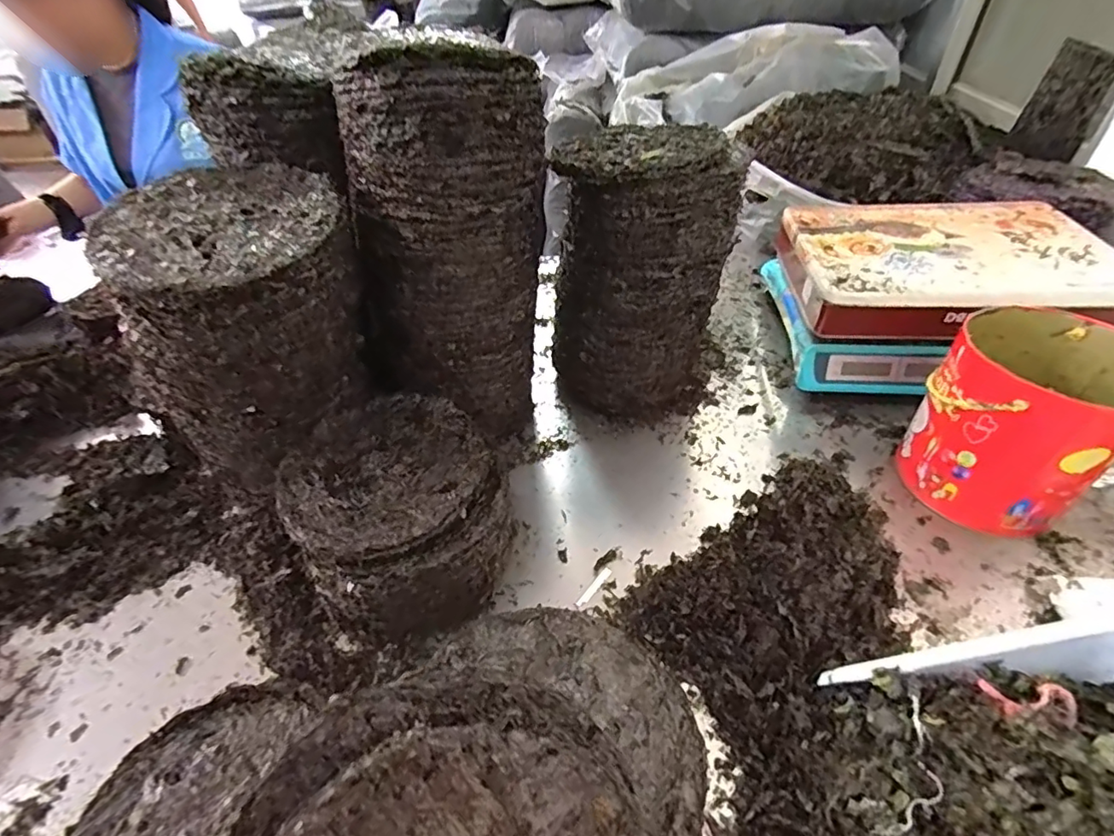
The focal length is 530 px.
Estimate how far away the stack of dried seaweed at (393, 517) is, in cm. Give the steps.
Opposite edges: (350, 412), (459, 626)
Real span: about 24.9 cm
Apparent span = sqrt((459 - 350)^2 + (626 - 412)^2) = 240 px
Distance = focal length * real span / apparent span = 530 * 24.9 / 240 = 55.0 cm
